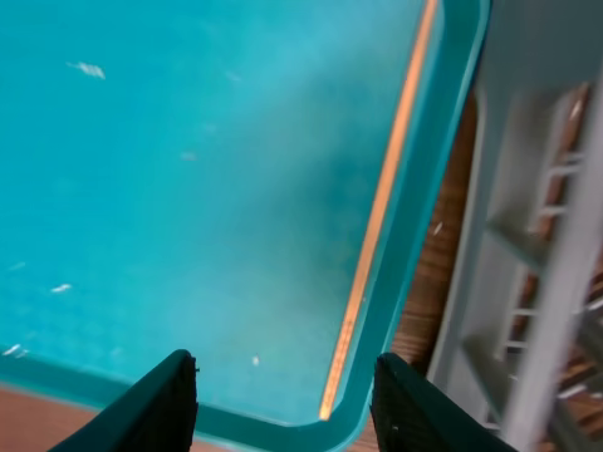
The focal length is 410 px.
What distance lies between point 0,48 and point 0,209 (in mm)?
93

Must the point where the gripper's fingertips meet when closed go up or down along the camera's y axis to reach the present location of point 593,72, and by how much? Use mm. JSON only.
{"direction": "up", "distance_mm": 76}

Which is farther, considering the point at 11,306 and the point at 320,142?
the point at 11,306

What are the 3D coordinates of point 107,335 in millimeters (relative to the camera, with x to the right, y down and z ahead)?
(-125, 71, 257)

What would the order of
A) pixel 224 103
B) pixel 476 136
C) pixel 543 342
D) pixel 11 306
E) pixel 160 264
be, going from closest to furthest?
pixel 543 342
pixel 476 136
pixel 224 103
pixel 160 264
pixel 11 306

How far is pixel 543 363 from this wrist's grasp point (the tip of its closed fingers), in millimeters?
78

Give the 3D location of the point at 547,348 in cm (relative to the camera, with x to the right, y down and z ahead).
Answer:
(7.0, 3.5, 11.8)

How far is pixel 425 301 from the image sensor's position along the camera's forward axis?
0.227m

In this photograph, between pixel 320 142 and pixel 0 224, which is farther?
pixel 0 224

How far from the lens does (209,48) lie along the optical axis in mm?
199

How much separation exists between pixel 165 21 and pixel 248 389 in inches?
8.50

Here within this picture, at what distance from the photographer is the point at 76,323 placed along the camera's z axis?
0.257 meters

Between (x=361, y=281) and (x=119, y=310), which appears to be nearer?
(x=361, y=281)

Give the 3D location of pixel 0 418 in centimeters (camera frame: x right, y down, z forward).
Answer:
(-22.6, 14.5, 29.4)

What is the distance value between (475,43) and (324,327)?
161 millimetres

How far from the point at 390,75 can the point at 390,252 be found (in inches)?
3.47

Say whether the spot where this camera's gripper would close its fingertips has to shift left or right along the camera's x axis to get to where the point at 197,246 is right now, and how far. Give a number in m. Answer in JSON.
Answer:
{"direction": "left", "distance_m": 0.055}

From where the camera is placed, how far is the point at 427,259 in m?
0.220

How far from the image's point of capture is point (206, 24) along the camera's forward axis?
196mm

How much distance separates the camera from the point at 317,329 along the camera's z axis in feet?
0.781

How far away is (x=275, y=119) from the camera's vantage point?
206 mm

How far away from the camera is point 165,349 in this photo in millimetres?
255

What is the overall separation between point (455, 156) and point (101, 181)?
0.190m

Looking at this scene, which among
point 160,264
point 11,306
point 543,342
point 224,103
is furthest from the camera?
point 11,306

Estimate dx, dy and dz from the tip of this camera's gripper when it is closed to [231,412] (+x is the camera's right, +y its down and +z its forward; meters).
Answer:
(-0.041, 0.087, 0.169)

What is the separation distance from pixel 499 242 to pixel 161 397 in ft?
0.431

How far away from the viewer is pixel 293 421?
26.0 cm
